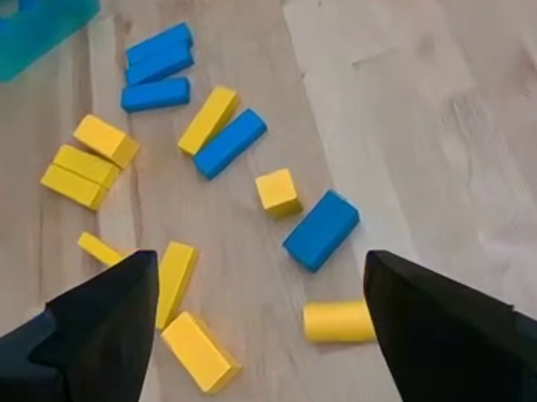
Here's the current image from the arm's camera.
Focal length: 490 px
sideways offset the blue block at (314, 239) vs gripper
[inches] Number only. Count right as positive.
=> 2.5
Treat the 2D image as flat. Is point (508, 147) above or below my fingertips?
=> Above.
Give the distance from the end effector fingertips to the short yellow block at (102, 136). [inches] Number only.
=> 16.3
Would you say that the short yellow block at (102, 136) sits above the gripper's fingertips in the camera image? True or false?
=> True.
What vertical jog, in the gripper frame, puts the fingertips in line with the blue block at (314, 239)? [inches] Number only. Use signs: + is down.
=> 4.7
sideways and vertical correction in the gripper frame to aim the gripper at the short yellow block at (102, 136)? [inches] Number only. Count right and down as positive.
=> -5.3, 2.9
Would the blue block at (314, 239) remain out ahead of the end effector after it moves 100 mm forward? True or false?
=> True.
